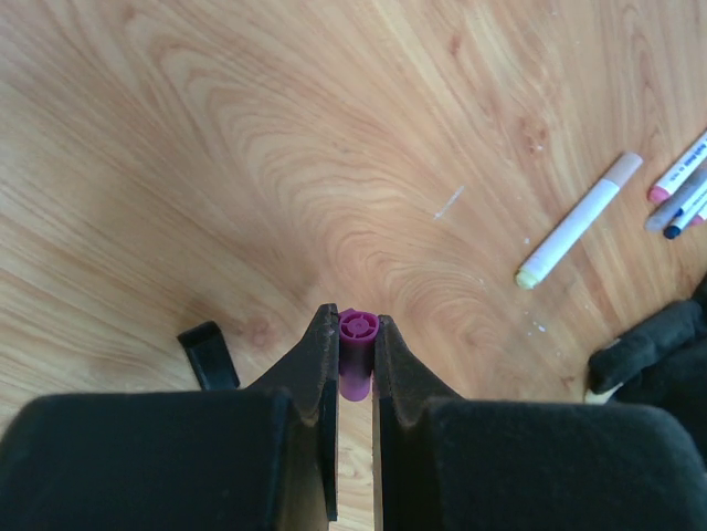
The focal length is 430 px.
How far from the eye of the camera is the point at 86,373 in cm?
13.1

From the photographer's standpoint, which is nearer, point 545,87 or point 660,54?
point 545,87

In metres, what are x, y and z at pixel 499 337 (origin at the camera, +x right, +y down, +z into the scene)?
(0.083, 0.041, 0.257)

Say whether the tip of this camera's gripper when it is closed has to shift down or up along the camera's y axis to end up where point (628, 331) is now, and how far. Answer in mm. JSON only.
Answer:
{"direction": "down", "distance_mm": 35}

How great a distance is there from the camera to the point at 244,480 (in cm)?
3.1

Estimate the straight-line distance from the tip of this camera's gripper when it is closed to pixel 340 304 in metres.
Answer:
0.033

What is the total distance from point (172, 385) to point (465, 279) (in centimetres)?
14.5

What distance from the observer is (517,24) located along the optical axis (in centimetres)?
19.5

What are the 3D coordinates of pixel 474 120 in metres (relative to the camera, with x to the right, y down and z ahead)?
(0.052, -0.068, 0.196)

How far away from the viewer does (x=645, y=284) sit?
0.362 metres

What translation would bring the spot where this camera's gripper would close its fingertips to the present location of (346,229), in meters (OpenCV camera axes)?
(-0.005, -0.034, 0.023)

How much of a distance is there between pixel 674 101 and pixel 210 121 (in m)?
0.327

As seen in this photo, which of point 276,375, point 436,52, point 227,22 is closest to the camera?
point 276,375

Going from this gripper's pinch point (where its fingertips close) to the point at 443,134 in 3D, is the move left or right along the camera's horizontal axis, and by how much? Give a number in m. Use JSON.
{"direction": "right", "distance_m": 0.037}

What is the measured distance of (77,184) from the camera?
117mm

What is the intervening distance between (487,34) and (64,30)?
0.158 meters

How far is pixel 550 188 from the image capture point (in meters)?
0.244

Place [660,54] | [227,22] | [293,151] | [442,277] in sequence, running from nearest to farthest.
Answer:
[227,22]
[293,151]
[442,277]
[660,54]

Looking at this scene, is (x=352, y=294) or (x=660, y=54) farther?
(x=660, y=54)

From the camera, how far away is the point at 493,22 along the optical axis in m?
0.186

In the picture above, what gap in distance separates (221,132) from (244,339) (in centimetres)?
7.3

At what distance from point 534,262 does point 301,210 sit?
0.150 m

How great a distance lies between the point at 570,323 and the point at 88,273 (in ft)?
0.958

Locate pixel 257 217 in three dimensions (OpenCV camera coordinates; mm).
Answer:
(-35, -18, 150)

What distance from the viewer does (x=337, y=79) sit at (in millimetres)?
152

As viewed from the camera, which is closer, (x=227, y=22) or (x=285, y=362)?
(x=285, y=362)

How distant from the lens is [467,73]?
186 mm
